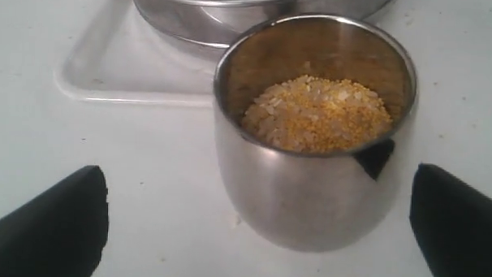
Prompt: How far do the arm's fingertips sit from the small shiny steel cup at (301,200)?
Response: 1.4cm.

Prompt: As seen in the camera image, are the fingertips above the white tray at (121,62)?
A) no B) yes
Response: A

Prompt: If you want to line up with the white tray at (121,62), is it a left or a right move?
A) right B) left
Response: B

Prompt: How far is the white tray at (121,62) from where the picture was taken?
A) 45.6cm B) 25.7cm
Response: B

